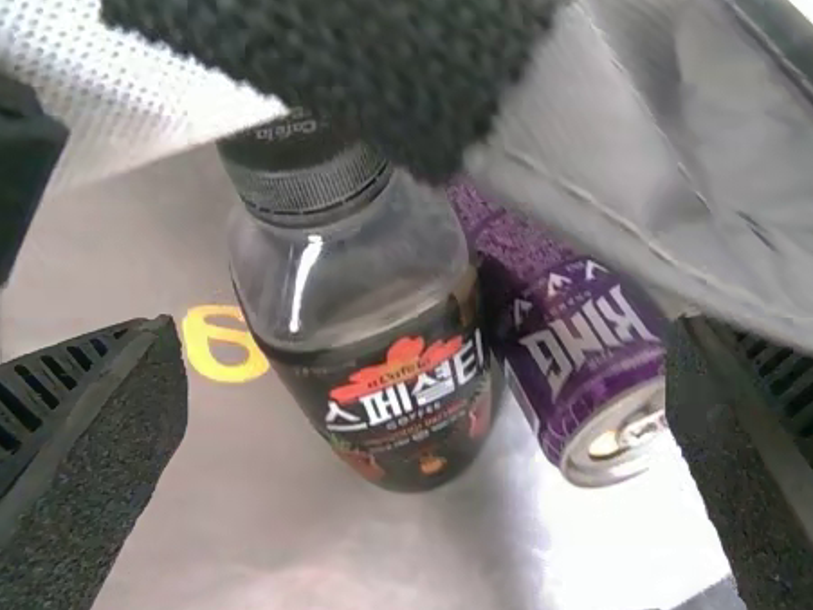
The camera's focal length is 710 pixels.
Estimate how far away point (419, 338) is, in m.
0.20
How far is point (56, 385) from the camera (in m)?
0.09
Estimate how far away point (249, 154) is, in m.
0.17
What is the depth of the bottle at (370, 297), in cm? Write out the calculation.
Physical size ≈ 6.6 cm
Endpoints: (254, 340), (472, 261)
Size in the image = √((472 - 254)² + (340 - 261)²) = 232 px
Depth = focal length × physical size / size in the image = 710 × 6.6 / 232 = 20.2 cm
